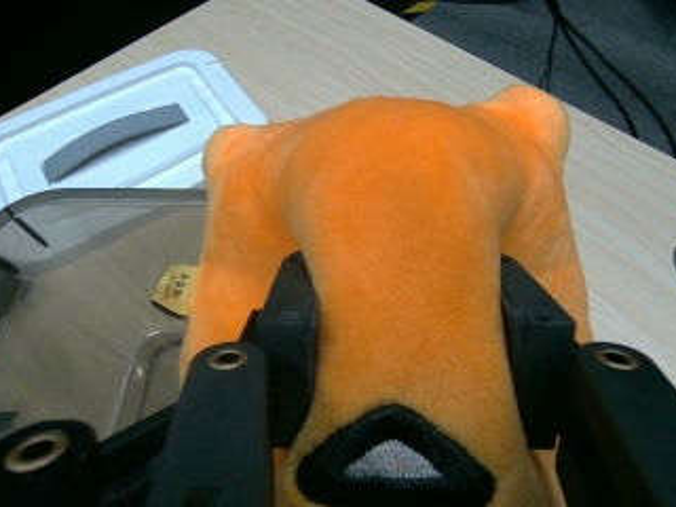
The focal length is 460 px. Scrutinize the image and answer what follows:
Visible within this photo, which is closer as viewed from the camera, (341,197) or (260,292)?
(341,197)

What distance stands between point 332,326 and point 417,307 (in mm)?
15

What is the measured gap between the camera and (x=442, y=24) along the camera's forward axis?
1.512m

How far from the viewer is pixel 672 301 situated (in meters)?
0.311

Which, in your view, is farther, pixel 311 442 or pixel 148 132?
pixel 148 132

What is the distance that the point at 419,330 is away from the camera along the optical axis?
0.246 ft

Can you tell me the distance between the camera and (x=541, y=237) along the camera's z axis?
4.34 inches

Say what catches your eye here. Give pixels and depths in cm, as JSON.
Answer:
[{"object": "orange soft toy", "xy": [406, 222], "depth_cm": 8.1}]

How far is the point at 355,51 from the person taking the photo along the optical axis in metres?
0.463

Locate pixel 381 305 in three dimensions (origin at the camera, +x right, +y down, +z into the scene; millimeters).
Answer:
(7, 9, 77)

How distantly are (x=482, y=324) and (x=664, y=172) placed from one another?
0.393 metres

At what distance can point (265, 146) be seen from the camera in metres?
0.119

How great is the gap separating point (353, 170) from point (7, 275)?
0.703 ft

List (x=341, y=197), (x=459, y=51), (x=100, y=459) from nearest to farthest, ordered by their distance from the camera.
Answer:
(x=100, y=459)
(x=341, y=197)
(x=459, y=51)

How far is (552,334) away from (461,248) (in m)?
0.020

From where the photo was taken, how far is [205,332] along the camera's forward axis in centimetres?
11.4

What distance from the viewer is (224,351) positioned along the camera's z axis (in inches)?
2.87

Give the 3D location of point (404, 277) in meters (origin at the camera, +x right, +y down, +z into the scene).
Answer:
(0.011, 0.004, 0.078)
